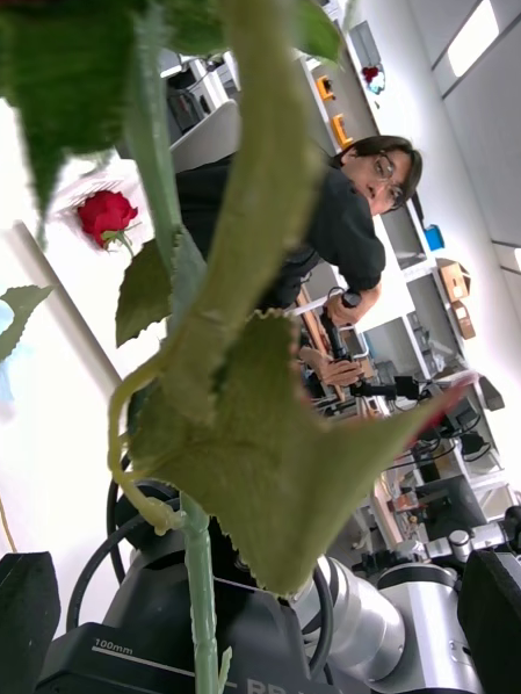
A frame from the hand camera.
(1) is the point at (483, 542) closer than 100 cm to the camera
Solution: No
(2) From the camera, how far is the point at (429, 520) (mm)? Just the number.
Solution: 2873
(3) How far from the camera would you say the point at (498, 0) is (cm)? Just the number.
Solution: 341.8
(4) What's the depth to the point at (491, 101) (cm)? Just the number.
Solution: 396.5
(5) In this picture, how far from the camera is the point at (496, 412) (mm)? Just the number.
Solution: 5296
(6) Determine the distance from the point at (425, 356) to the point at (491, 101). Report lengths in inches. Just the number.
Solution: 100.6
